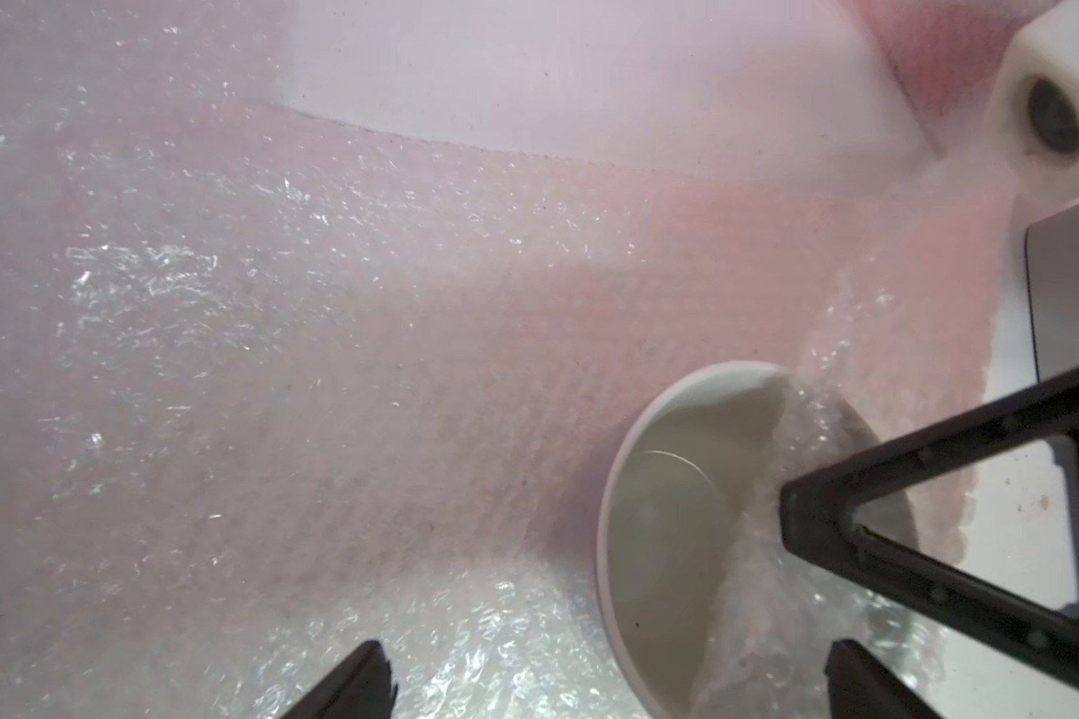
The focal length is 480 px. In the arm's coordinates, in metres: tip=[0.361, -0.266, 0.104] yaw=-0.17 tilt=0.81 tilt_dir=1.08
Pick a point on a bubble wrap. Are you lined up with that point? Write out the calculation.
Bubble wrap: pixel (295, 353)
Spot straight below the gripper: (528, 616)
Gap right in the image ≈ -0.087 m
Gap up in the image ≈ 0.085 m
Image right, in the arm's axes = (cos(yaw), sin(yaw)) = (cos(-0.17), sin(-0.17)) = (0.986, -0.169)
Image up, in the arm's axes = (-sin(yaw), cos(yaw)) = (0.169, 0.986)
Move = gap right * image right + gap up * image up = -0.087 * (0.986, -0.169) + 0.085 * (0.169, 0.986) = (-0.071, 0.099) m
Goal = tip + move = (0.361, -0.266) + (-0.071, 0.099) = (0.290, -0.167) m
Distance to move = sqrt((-0.071)^2 + 0.099^2) = 0.122 m
Lined up (within 0.02 m)? 0.122 >= 0.02, so no
